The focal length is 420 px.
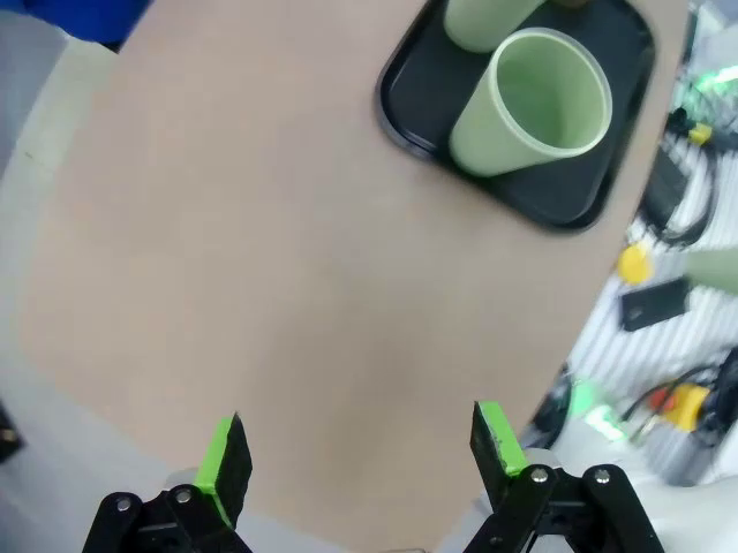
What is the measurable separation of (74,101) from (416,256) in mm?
1570

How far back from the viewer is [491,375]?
0.41 m

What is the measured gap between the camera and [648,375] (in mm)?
559

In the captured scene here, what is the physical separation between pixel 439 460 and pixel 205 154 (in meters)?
0.40

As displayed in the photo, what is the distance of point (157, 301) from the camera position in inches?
15.52

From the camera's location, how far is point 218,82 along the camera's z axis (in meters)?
0.37

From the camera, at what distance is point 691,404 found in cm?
49.4

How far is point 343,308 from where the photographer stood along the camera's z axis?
40.0cm

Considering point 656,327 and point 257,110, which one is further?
point 656,327

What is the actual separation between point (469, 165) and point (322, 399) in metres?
0.27

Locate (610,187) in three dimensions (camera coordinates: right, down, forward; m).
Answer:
(0.255, -0.098, 0.378)

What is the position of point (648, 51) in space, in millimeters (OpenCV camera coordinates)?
(347, -281, 371)

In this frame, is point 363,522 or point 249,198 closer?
point 249,198

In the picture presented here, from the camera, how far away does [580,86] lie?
246mm

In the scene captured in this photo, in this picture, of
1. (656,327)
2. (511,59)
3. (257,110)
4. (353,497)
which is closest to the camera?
(511,59)

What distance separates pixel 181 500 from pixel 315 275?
315mm

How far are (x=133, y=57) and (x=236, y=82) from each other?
0.450 ft

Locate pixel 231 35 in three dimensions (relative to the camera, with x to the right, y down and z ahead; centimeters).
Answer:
(-14.0, -25.6, 36.8)

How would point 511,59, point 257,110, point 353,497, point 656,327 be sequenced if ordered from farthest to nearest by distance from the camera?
point 656,327 → point 353,497 → point 257,110 → point 511,59

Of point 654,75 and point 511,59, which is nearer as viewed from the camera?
point 511,59

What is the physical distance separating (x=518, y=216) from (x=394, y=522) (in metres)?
0.36

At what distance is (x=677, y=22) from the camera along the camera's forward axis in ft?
1.24

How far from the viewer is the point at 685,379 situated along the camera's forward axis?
0.53 m
